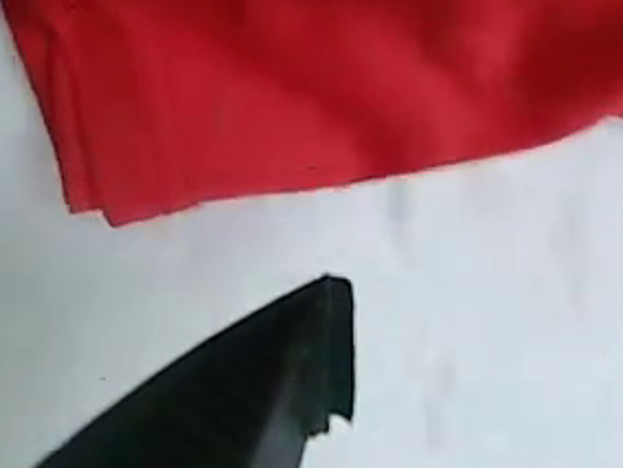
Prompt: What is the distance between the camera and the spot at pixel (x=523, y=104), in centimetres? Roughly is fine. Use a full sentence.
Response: Seen from the camera, the spot at pixel (x=523, y=104) lies at a depth of 19 cm.

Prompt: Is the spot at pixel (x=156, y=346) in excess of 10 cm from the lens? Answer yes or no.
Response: Yes.

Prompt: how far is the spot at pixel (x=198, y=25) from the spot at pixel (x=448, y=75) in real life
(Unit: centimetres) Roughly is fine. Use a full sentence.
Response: The estimated distance from the spot at pixel (x=198, y=25) to the spot at pixel (x=448, y=75) is 5 cm.

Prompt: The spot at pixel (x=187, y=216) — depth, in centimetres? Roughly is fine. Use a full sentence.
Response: The distance between the lens and the spot at pixel (x=187, y=216) is 20 cm.

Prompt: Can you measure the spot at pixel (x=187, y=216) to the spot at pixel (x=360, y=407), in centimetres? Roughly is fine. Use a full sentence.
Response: The spot at pixel (x=360, y=407) lies at a distance from the spot at pixel (x=187, y=216) of about 5 cm.

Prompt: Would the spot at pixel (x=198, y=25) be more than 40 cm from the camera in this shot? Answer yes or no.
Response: No.

